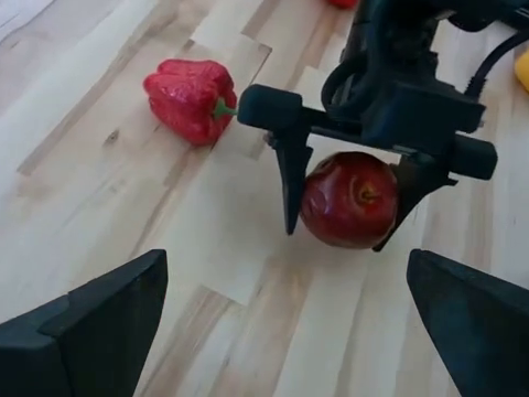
would 3 in of forward travel leave the gripper short of the fruit at <348, 204>
Reply YES or NO.
YES

how far sideways is the fruit at <348, 204> from the tool tip
Measure in inches. No need to be exact. Just the number. Use signs: + is left.
-2

